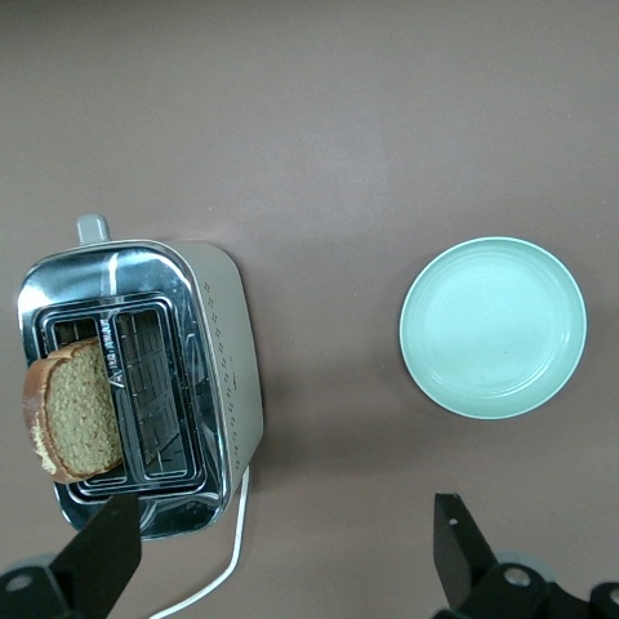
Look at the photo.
Quick one: is the mint-green plate under 10 inches wide? Reply YES or NO. Answer: YES
Would you say the mint-green plate or the toaster is farther from the camera? Answer: the mint-green plate
